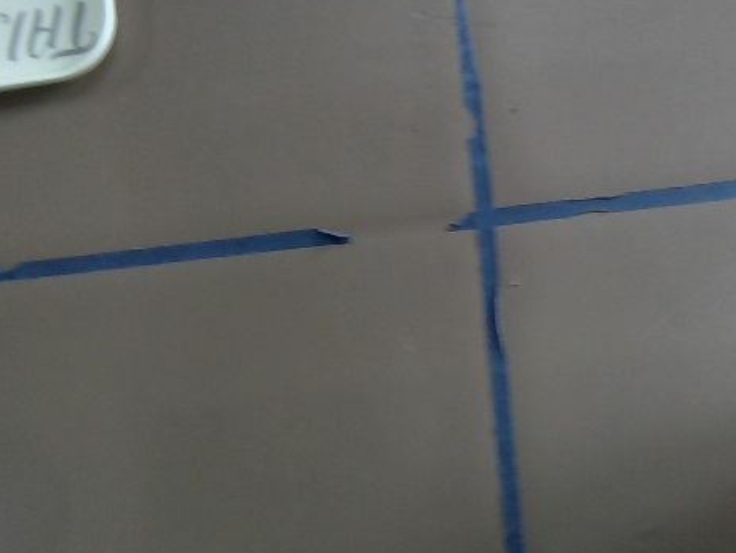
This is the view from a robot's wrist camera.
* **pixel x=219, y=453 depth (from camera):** 40.3 centimeters
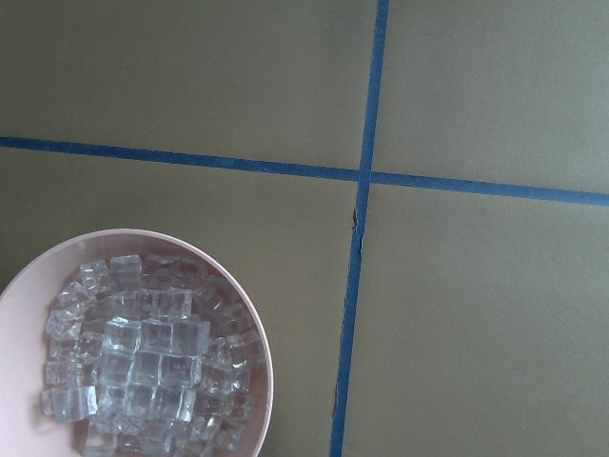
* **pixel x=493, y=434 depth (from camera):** 36.5 centimeters
